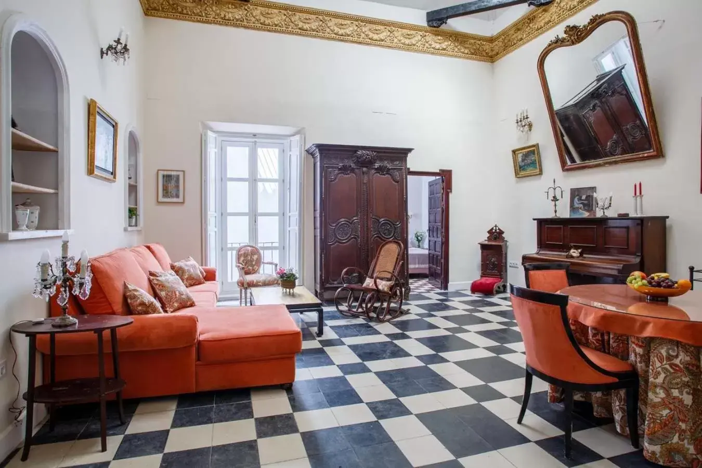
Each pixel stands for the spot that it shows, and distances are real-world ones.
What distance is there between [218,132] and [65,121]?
3851 mm

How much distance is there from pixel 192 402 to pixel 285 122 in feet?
16.3

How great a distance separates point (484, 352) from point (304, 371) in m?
1.92

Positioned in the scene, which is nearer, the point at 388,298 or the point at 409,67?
the point at 388,298

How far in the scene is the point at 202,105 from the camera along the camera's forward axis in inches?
254

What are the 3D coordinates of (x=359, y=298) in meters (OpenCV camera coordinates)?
(0.13, 1.08, 6.63)

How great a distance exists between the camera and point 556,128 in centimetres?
620

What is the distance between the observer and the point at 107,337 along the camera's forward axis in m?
2.74

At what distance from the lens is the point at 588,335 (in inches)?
112

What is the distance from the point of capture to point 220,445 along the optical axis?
243 cm

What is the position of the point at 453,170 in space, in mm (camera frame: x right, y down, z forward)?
(1986, -1228, 7750)

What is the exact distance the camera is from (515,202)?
7461mm

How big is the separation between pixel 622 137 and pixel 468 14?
3.33 meters

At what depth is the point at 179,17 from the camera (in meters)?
6.30

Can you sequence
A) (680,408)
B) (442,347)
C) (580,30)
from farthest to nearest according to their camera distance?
(580,30) > (442,347) > (680,408)

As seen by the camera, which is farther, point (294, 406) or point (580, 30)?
point (580, 30)

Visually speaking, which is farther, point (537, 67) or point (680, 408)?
point (537, 67)

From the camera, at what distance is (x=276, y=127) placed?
6801 mm

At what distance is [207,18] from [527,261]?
6.36 m

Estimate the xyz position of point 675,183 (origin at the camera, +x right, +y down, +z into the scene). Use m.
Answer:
(3.86, -0.60, 4.74)

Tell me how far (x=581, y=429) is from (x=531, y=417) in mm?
302

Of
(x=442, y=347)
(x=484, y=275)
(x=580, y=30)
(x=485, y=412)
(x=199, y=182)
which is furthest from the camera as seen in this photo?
(x=484, y=275)

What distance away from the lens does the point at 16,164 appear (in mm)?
2900
